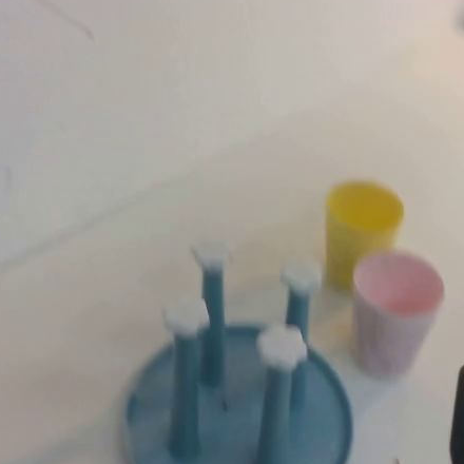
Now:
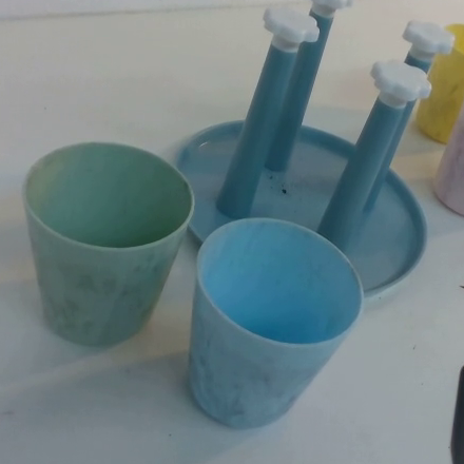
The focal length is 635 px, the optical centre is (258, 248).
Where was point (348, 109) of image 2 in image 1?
[266, 288]
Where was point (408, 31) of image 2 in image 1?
[282, 285]
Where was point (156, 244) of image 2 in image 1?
out of view
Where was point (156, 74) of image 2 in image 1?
[93, 311]
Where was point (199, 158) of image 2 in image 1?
[145, 397]
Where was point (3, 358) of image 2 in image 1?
out of view
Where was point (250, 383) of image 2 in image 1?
out of view
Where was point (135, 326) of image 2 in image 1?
out of view
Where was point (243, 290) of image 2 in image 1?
out of view
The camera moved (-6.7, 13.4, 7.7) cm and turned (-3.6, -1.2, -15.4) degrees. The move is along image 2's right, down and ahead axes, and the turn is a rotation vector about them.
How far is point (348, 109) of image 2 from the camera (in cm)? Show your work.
In image 1: (266, 288)
Lens distortion: small
With the camera's turn undone = (266, 288) rotated by (3.6, 1.2, 15.4) degrees = (274, 251)
Shift in y = 251 - 109 = 142 px
Pixels from centre = 251 - 248 = 3 px
Depth = (focal length · move down - pixels from centre · move ahead) / shift = (635 · 13.4 - 3 · 7.7) / 142 = (8509 - 23.1) / 142 = 8485.9 / 142 = 59.8 cm
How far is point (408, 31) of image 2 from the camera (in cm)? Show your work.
In image 1: (282, 285)
Lens distortion: small
With the camera's turn undone = (282, 285) rotated by (3.6, 1.2, 15.4) degrees = (290, 252)
Shift in y = 252 - 31 = 221 px
Pixels from centre = 252 - 248 = 4 px
Depth = (focal length · move down - pixels from centre · move ahead) / shift = (635 · 13.4 - 4 · 7.7) / 221 = (8509 - 30.8) / 221 = 8478.2 / 221 = 38.4 cm
